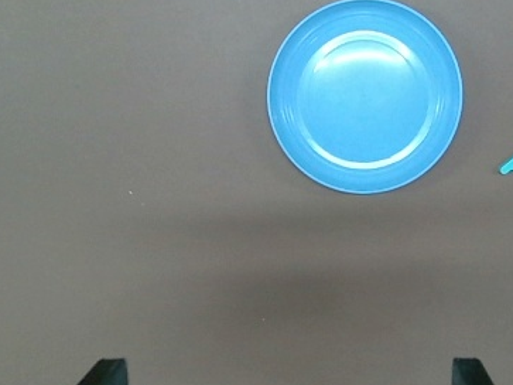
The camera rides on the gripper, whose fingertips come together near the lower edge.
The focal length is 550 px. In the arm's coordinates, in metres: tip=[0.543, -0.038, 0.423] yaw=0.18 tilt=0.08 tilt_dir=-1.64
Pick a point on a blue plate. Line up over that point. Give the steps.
Blue plate: at (365, 78)
Spot straight below the gripper: (324, 157)
Gap right in the picture ≈ 0.044 m
Gap up in the picture ≈ 0.081 m
Picture right, in the arm's axes = (cos(yaw), sin(yaw)) = (cos(0.18), sin(0.18)) = (0.984, 0.179)
Picture up, in the arm's axes = (-sin(yaw), cos(yaw)) = (-0.179, 0.984)
Move = gap right × picture right + gap up × picture up = 0.044 × (0.984, 0.179) + 0.081 × (-0.179, 0.984) = (0.029, 0.088) m
Target = tip + move = (0.543, -0.038) + (0.029, 0.088) = (0.572, 0.050) m
Distance to move = √(0.029² + 0.088²) = 0.093 m
Already lined up (within 0.02 m)? 0.093 ≥ 0.02, so no
